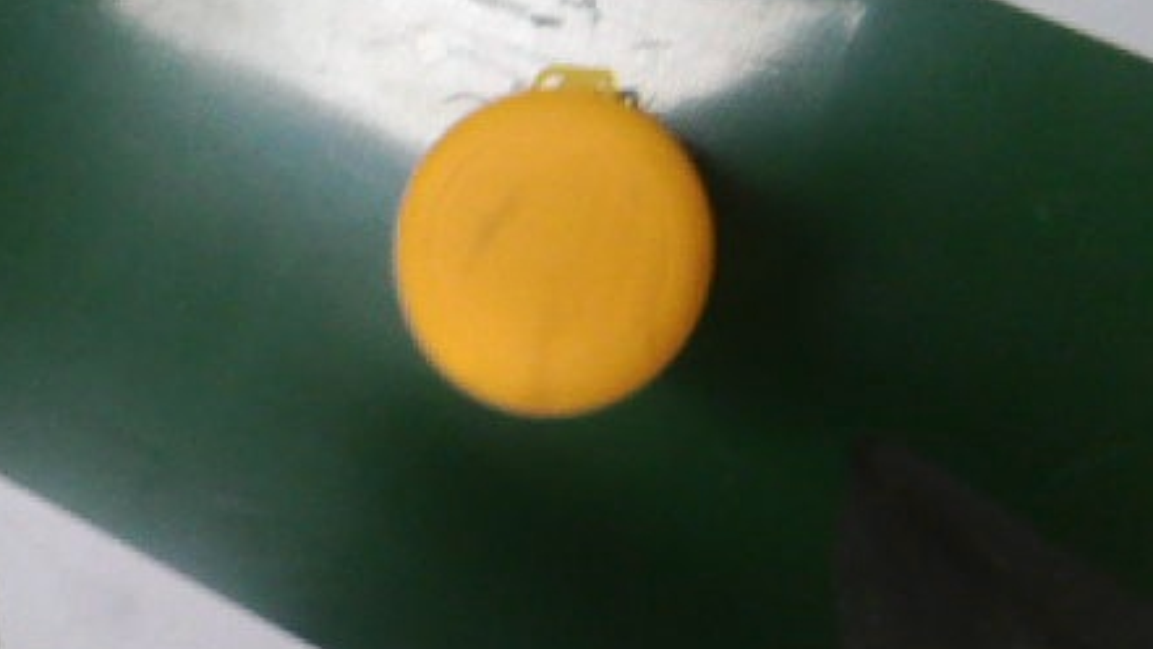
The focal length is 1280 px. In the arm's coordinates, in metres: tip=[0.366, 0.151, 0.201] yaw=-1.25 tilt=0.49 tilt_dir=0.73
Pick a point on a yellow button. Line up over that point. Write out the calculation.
Yellow button: at (552, 239)
Spot straight below the gripper: (544, 446)
Gap right in the image ~ 0.011 m
Gap up in the image ~ 0.029 m
Image right, in the arm's axes = (cos(yaw), sin(yaw)) = (cos(-1.25), sin(-1.25)) = (0.315, -0.949)
Image up, in the arm's axes = (-sin(yaw), cos(yaw)) = (0.949, 0.315)
Move = gap right * image right + gap up * image up = 0.011 * (0.315, -0.949) + 0.029 * (0.949, 0.315) = (0.031, -0.001) m
New position = tip + move = (0.366, 0.151) + (0.031, -0.001) = (0.397, 0.150) m
Distance to move = sqrt(0.031**2 + (-0.001)**2) = 0.031 m
Lined up already (within 0.02 m)? 0.031 >= 0.02, so no
